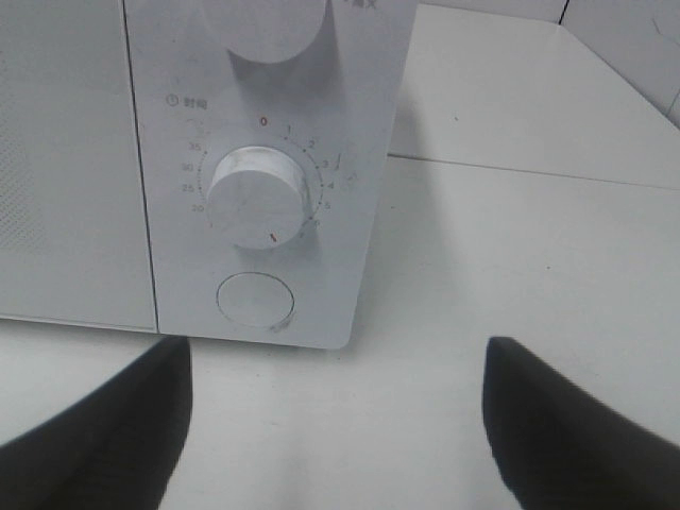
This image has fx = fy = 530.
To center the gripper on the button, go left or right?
Left
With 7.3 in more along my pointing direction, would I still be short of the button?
No
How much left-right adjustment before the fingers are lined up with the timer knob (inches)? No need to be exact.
1 in left
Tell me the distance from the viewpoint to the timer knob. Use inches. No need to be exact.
8 in
